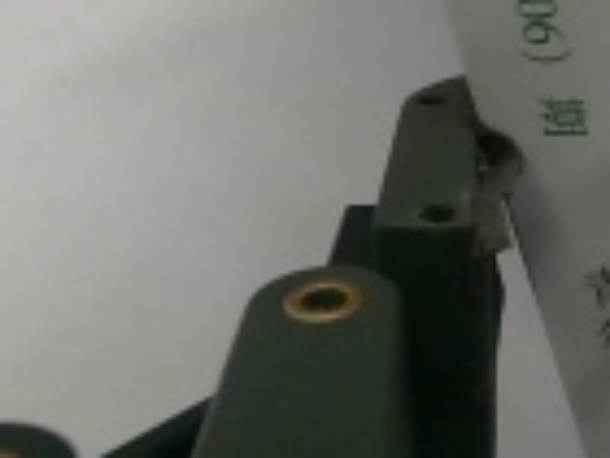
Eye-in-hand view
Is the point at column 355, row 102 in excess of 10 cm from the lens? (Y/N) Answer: Y
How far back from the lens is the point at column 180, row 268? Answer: Approximately 18.8 cm
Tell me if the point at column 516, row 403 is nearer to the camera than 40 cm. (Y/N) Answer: Y
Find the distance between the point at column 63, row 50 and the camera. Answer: Approximately 23.3 cm
